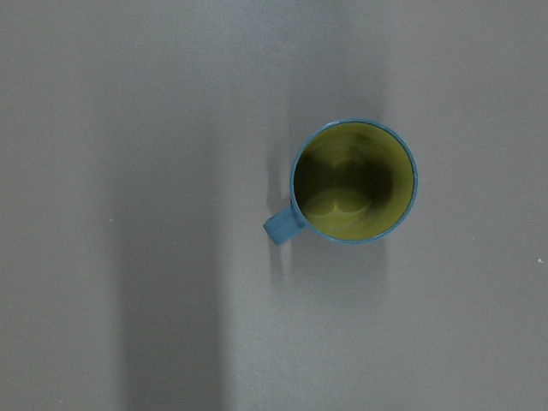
**Question:** Say how far the point at [2, 264] is from the point at [112, 98]. Use inches. Leave out the unit.
**Answer:** 7.1

**Question:** Work out how far the point at [290, 50] is from the camera's viewpoint. Use inches. Leave out the unit.
**Answer:** 13.9

**Question:** How far is the point at [333, 399] from where the picture was taken? Use inches. Leave out the unit.
**Answer:** 14.0

**Question:** What's the length of the vector from the point at [290, 50] to the point at [122, 16]? Use inches. Leave out the unit.
**Answer:** 6.1

**Question:** How much distance separates the camera from the point at [2, 264]? Use inches. Leave out the unit.
**Answer:** 14.1

**Question:** Is the gap between the camera and the point at [342, 60] smaller than 27 in? True or false?
**Answer:** True.

**Question:** How far back from the lens is the point at [112, 98]? Use inches. Leave out the unit.
**Answer:** 14.0

